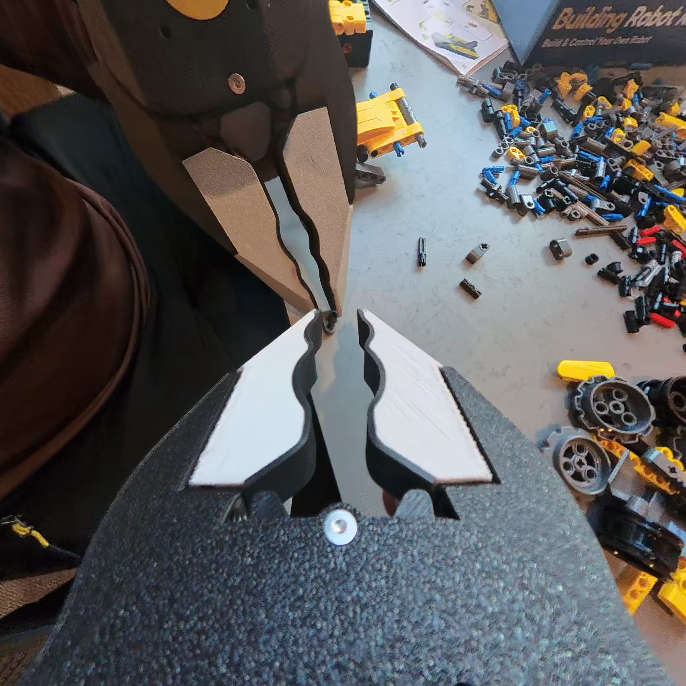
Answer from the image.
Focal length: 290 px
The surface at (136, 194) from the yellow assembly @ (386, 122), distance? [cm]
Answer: The 3D distance between the surface at (136, 194) and the yellow assembly @ (386, 122) comes to 28.8 cm.
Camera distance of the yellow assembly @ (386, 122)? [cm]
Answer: In camera coordinates, the yellow assembly @ (386, 122) has a depth of 19.1 cm.
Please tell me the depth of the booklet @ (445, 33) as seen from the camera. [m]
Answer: Measured from the camera, the booklet @ (445, 33) is 0.267 m away.
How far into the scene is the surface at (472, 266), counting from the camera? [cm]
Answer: From the viewpoint of this photo, the surface at (472, 266) is 20.6 cm away.
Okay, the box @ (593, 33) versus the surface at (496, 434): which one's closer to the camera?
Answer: Of the box @ (593, 33) and the surface at (496, 434), nearest the camera position is the surface at (496, 434).
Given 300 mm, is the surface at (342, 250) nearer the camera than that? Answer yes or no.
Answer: yes
